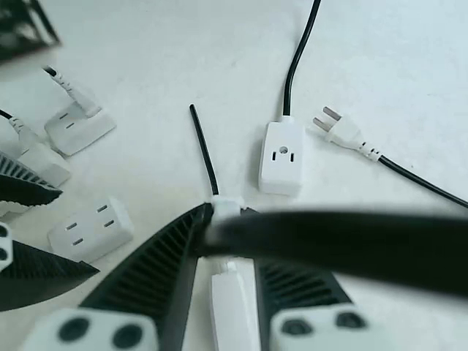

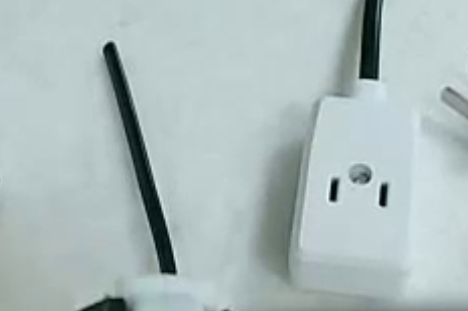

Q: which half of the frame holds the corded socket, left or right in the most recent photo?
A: right
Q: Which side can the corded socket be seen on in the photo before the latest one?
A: left
